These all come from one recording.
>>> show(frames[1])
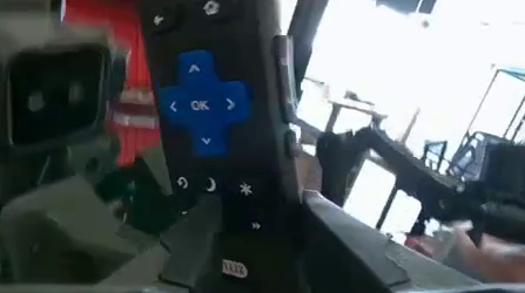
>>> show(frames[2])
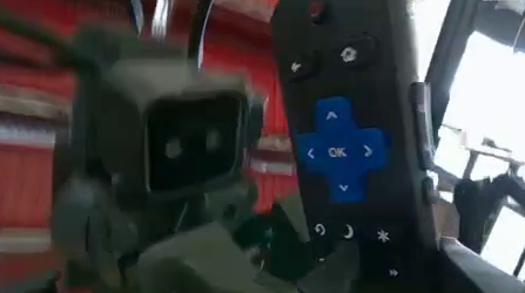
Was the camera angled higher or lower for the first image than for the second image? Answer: Lower
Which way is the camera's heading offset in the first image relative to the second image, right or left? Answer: Right
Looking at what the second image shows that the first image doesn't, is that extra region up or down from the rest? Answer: Up
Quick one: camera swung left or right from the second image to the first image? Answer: Right
